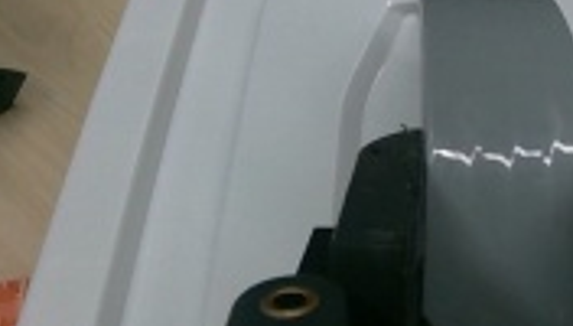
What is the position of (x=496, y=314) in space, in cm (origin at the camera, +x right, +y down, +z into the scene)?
(2.5, 1.8, 8.2)

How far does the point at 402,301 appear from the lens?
73 millimetres

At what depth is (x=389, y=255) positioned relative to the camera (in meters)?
0.072

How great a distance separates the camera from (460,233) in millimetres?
84

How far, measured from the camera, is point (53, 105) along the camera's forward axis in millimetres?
361

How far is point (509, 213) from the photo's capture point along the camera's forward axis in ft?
0.274

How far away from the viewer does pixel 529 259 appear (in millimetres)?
82

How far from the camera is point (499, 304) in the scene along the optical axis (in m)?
0.082

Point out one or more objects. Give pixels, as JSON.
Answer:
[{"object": "grey handle", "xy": [506, 76]}, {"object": "lid", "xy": [229, 76]}]

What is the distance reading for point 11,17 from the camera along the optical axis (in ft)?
1.301

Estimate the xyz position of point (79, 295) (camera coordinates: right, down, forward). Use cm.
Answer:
(-3.9, 2.6, 15.1)
